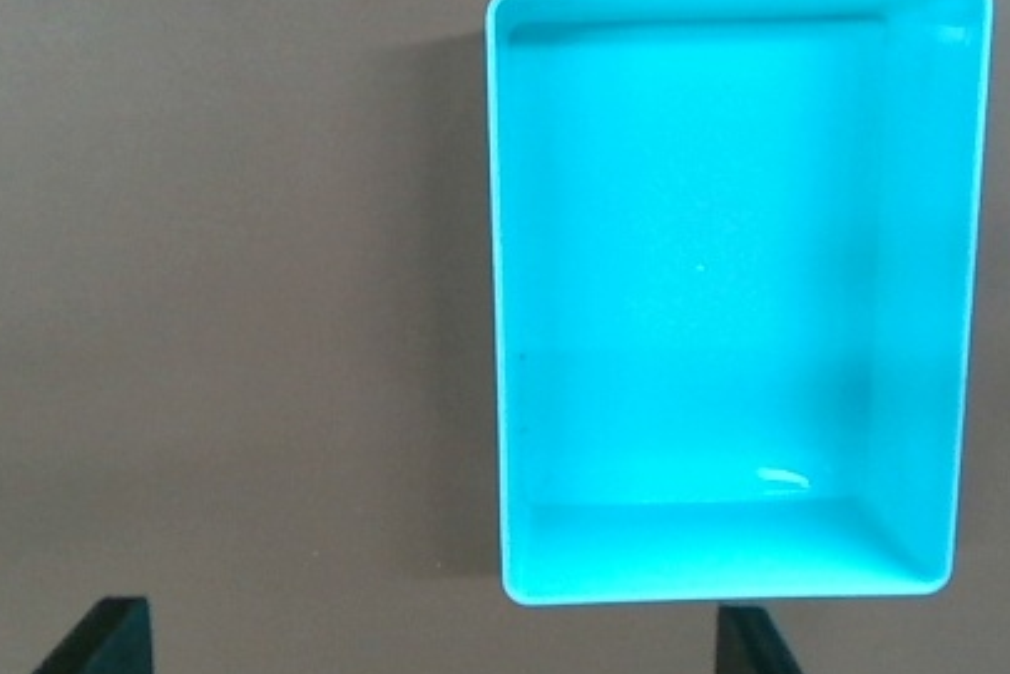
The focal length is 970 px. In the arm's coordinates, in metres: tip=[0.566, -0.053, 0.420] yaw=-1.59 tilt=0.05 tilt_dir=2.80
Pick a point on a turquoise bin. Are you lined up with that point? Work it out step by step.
Turquoise bin: pixel (735, 165)
Spot straight below the gripper: (493, 257)
Error right in the picture: about 0.143 m
Error up in the picture: about 0.053 m
Picture right, in the arm's axes = (cos(yaw), sin(yaw)) = (cos(-1.59), sin(-1.59)) = (-0.019, -1.000)
Picture up, in the arm's axes = (-sin(yaw), cos(yaw)) = (1.000, -0.019)
Move = error right * picture right + error up * picture up = 0.143 * (-0.019, -1.000) + 0.053 * (1.000, -0.019) = (0.050, -0.144) m
Target = tip + move = (0.566, -0.053) + (0.050, -0.144) = (0.616, -0.197) m
Distance to move = sqrt(0.050^2 + (-0.144)^2) = 0.152 m
Lined up (within 0.02 m)? 0.152 >= 0.02, so no
